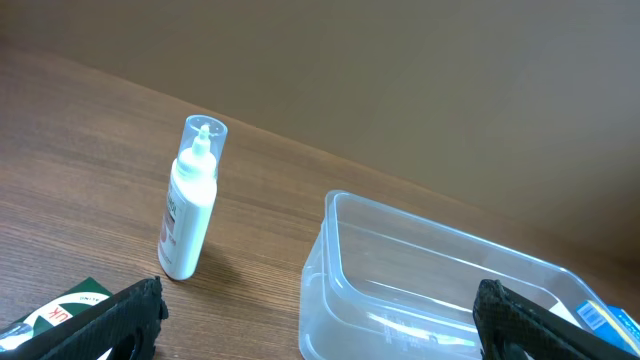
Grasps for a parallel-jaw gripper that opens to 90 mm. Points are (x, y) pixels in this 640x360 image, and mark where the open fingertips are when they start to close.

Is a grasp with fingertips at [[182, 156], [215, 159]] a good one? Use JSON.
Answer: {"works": false, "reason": "too_narrow"}

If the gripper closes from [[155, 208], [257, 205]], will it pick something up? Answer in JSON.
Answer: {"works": false, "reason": "misses"}

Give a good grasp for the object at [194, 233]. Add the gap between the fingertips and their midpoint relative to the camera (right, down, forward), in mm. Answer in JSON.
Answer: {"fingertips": [[162, 160], [234, 170]], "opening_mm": 51, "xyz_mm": [-90, -11, 242]}

